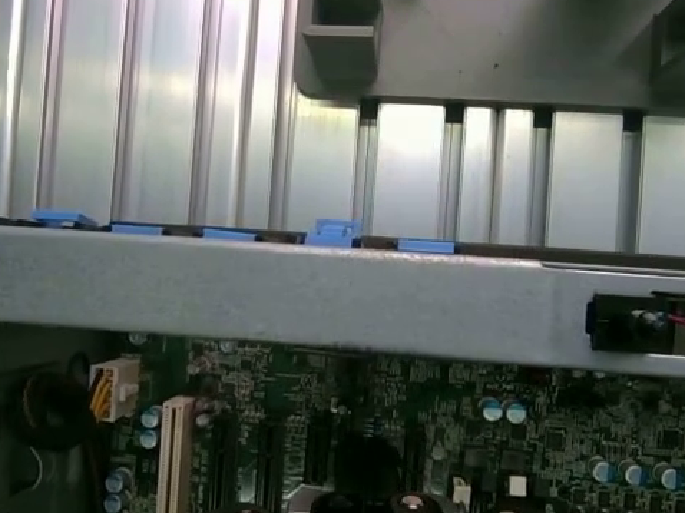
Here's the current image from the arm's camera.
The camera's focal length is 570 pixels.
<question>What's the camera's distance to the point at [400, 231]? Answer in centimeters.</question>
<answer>26.5 centimeters</answer>
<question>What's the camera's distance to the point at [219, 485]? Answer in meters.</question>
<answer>0.244 meters</answer>
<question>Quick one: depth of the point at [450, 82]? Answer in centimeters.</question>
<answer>26.3 centimeters</answer>
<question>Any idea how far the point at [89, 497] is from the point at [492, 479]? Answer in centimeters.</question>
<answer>17.6 centimeters</answer>
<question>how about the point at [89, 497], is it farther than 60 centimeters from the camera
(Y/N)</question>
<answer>N</answer>
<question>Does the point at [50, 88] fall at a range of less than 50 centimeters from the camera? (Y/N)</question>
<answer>Y</answer>
